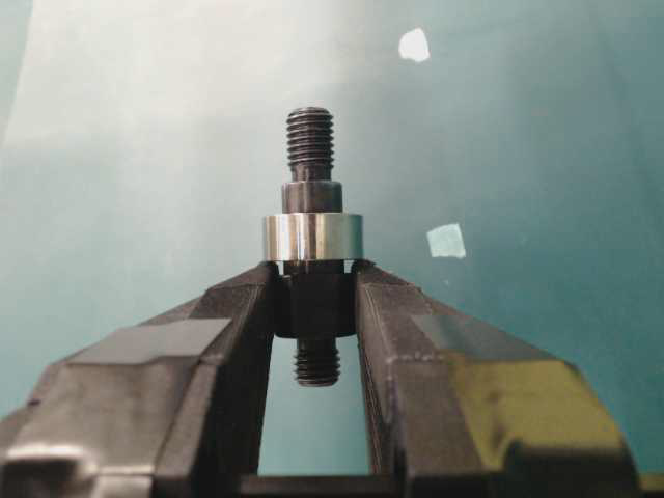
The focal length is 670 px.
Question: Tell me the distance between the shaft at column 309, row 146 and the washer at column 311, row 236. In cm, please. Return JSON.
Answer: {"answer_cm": 2.2}

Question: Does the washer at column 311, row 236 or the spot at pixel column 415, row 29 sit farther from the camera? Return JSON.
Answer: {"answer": "spot at pixel column 415, row 29"}

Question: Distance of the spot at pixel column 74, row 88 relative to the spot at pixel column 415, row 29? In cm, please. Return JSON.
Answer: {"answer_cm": 14.9}

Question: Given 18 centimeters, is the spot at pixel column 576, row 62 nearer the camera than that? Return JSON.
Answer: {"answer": false}

